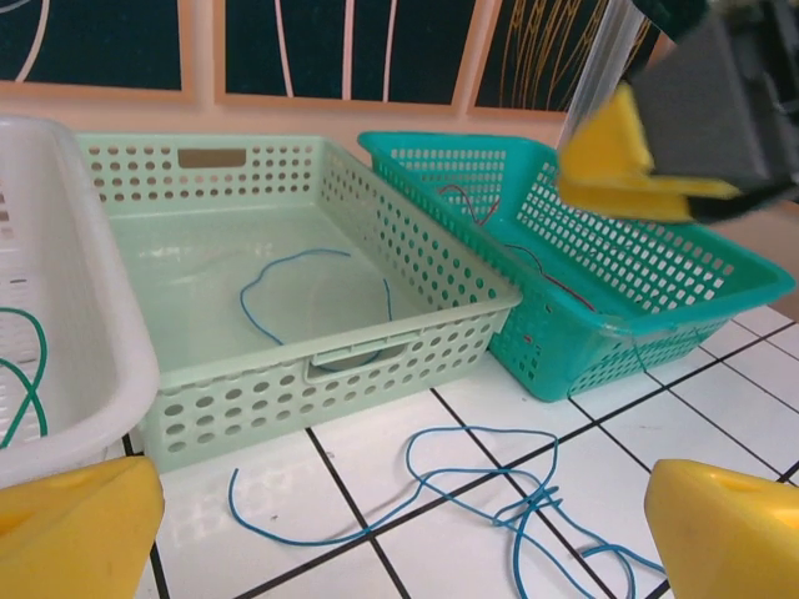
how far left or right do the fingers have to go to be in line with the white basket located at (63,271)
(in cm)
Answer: Lining my fingers up with the white basket located at (63,271) takes a sideways move of 21.7 centimetres to the left.
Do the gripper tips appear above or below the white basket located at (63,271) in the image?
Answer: In the image, the gripper tips are below the white basket located at (63,271).
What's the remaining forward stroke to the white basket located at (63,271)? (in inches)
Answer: Along the tool axis, the white basket located at (63,271) sits beyond the tool tip by 8.7 inches.
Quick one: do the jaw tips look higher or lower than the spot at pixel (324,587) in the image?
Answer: In the image, the jaw tips appear higher than the spot at pixel (324,587).
